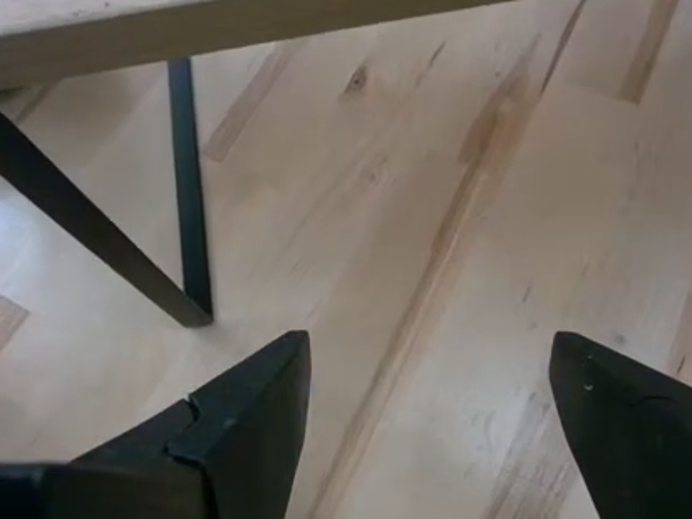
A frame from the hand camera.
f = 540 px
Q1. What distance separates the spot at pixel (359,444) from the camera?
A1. About 20.1 centimeters from the camera.

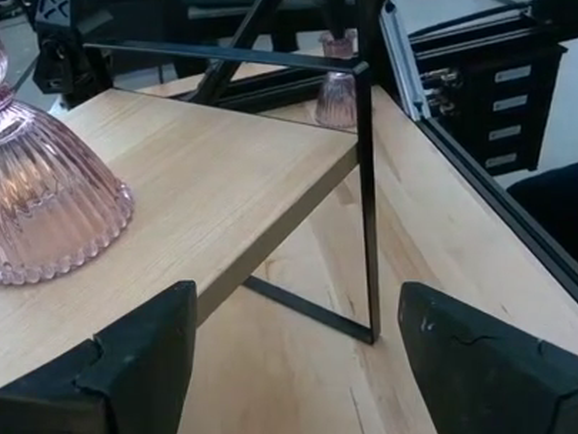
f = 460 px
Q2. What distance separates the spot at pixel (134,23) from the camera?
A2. About 80.1 centimeters from the camera.

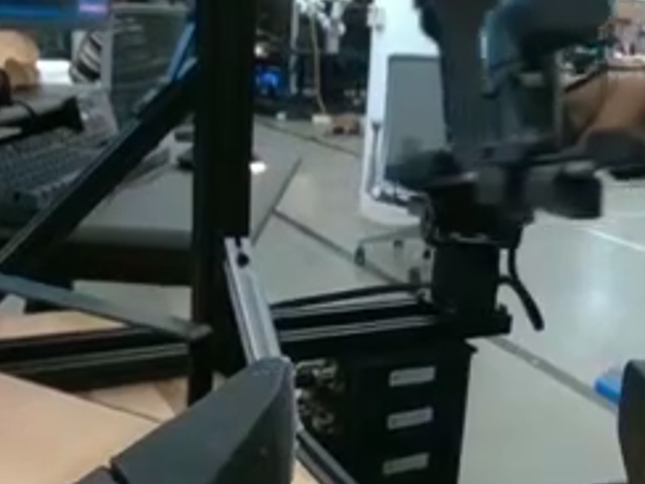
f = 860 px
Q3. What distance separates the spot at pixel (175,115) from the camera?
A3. About 60.5 centimeters from the camera.

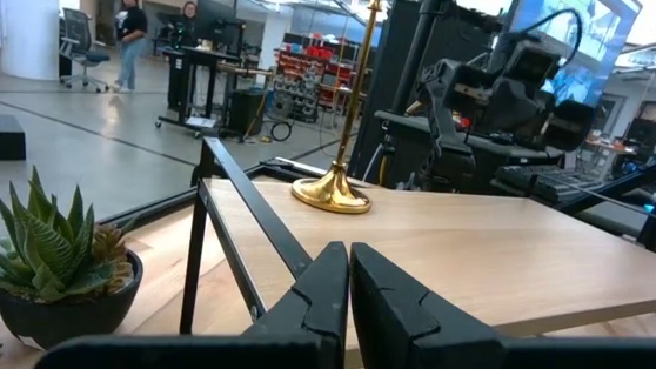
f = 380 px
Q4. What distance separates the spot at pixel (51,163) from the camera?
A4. About 227.9 centimeters from the camera.

